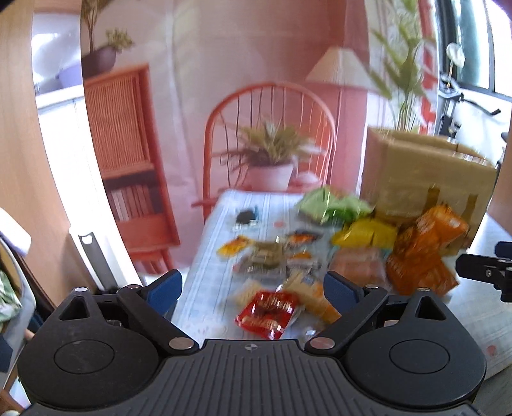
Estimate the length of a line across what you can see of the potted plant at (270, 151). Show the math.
Real size: about 21.0 cm
Edges: (244, 178), (294, 127)
Apparent size = sqrt((294 - 244)^2 + (178 - 127)^2) = 71 px
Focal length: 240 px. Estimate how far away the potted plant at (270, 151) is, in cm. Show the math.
Distance from the camera = focal length * real size / apparent size = 240 * 21.0 / 71 = 71.0 cm
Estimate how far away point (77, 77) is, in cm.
91.4
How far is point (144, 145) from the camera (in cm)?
58.9
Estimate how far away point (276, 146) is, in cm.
67.3
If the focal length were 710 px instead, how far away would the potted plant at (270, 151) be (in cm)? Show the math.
Distance from the camera = focal length * real size / apparent size = 710 * 21.0 / 71 = 210.0 cm
